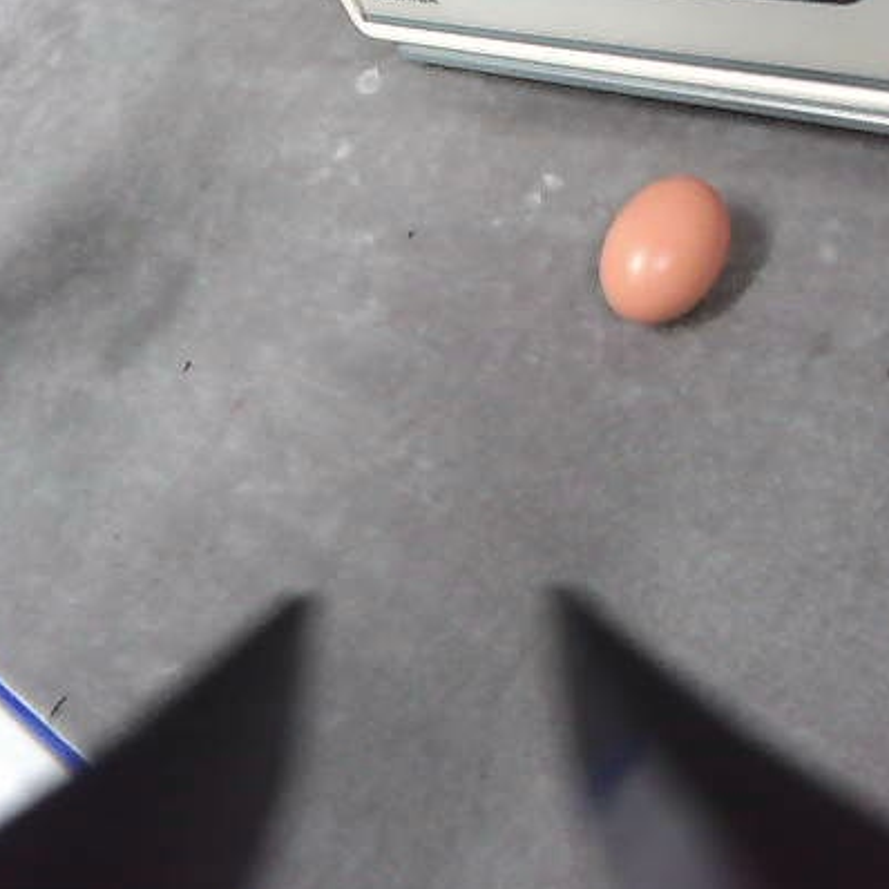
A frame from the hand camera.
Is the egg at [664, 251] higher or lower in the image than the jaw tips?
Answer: higher
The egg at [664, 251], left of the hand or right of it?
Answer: right
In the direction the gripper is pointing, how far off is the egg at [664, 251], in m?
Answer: 0.239 meters
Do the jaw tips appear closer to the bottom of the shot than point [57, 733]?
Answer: no
